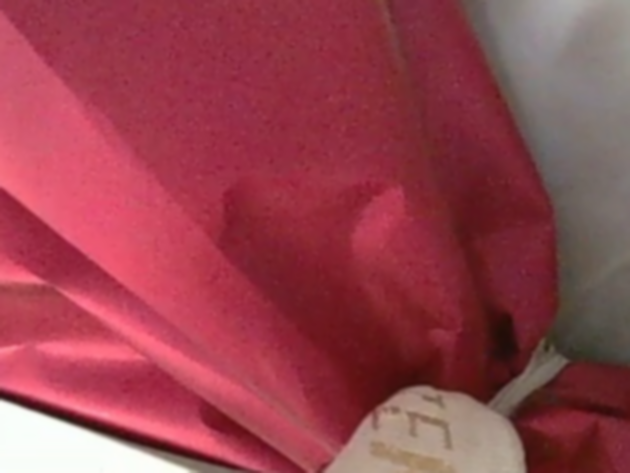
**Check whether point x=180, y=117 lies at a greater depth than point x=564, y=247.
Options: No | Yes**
No

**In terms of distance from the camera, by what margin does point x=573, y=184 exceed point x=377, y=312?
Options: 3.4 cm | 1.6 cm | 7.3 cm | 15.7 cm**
3.4 cm

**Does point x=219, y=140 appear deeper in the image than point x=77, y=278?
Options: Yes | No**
No

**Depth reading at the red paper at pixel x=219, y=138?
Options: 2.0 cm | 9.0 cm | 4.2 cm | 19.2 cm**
9.0 cm

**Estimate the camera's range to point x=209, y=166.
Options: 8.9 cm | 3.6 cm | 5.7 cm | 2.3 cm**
8.9 cm

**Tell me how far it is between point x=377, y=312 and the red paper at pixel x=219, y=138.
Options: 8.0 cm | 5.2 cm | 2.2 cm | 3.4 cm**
3.4 cm

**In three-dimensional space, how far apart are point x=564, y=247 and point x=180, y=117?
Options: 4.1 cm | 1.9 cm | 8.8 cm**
8.8 cm

